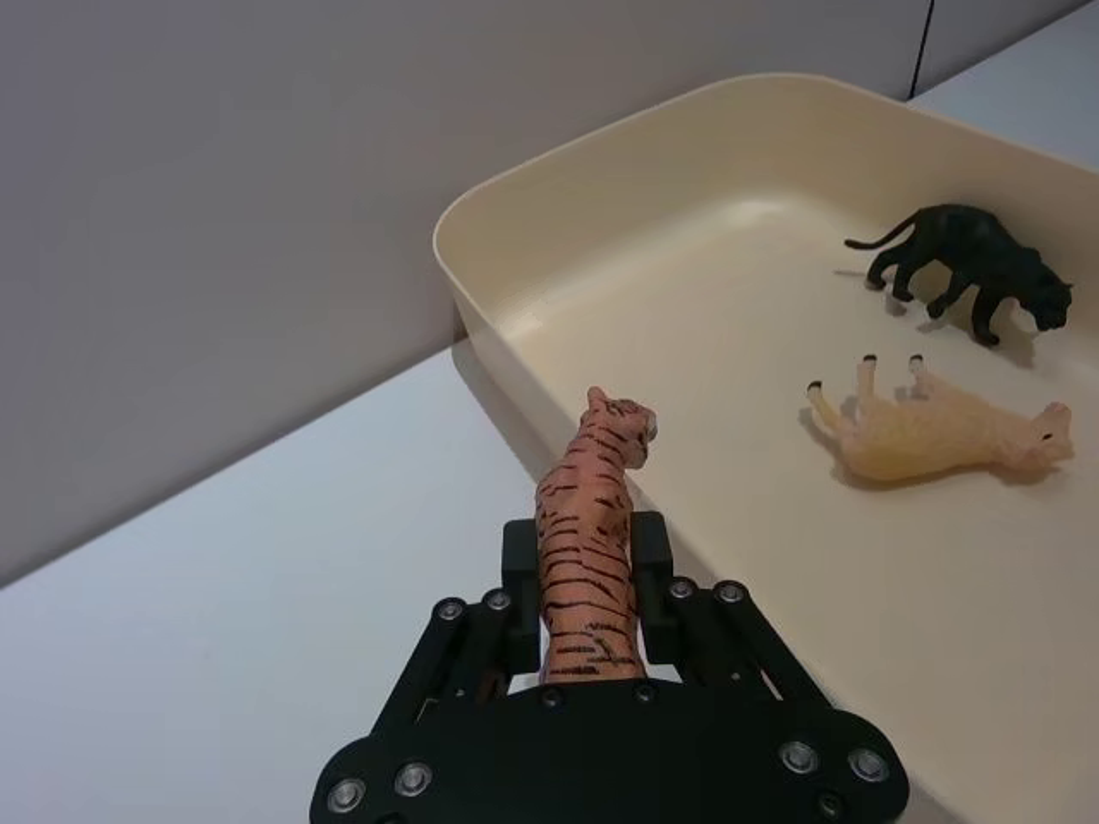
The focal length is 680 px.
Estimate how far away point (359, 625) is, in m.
0.277
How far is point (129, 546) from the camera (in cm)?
31.7
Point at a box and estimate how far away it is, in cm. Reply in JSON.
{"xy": [516, 239], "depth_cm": 36.2}
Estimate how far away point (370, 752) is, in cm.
10.8
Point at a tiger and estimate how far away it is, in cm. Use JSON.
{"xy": [589, 553], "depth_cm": 15.7}
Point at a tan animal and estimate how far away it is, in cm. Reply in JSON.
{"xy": [936, 440], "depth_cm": 27.2}
